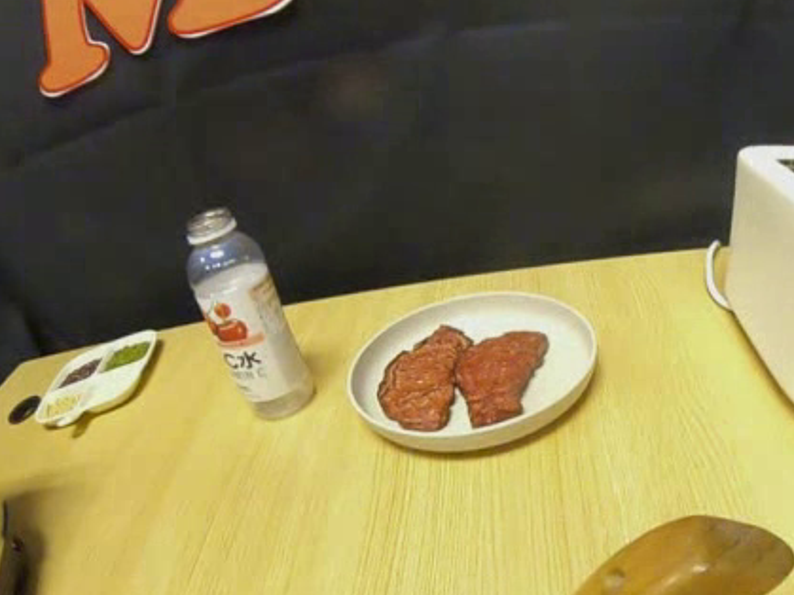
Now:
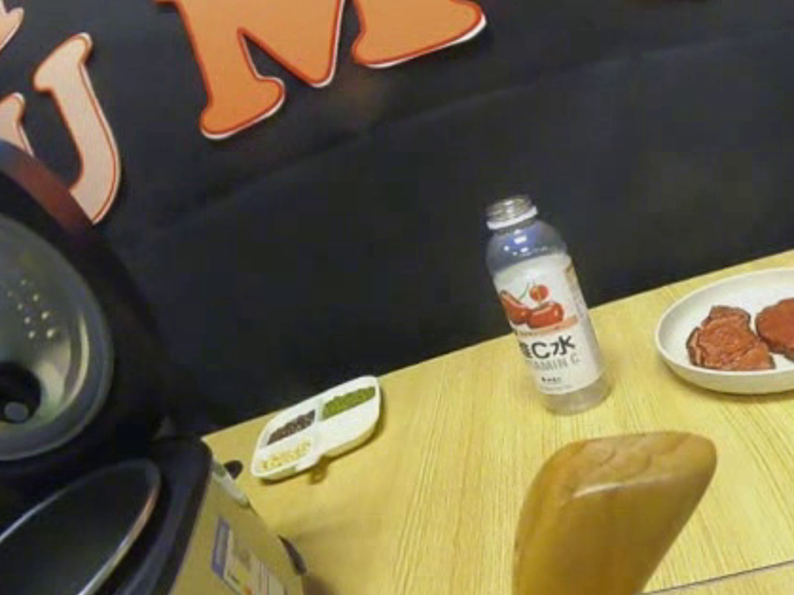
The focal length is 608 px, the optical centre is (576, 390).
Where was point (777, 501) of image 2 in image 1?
[358, 573]
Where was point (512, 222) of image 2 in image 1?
[211, 237]
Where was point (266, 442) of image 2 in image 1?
[58, 384]
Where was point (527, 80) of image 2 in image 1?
[328, 54]
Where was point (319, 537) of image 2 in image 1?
[57, 494]
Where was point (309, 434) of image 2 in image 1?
[86, 386]
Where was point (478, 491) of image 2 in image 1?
[163, 484]
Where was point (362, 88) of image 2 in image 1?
[176, 56]
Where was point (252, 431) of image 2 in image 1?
[55, 367]
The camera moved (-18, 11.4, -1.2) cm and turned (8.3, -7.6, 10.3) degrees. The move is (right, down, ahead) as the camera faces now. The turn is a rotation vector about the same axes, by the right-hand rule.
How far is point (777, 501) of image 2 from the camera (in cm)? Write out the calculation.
Match in image 1: (358, 573)
Lens distortion: too large to triangulate
Depth by eye ≈ 33.2 cm
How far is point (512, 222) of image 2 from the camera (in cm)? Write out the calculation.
Match in image 1: (211, 237)
Lens distortion: too large to triangulate
Depth by eye ≈ 42.1 cm
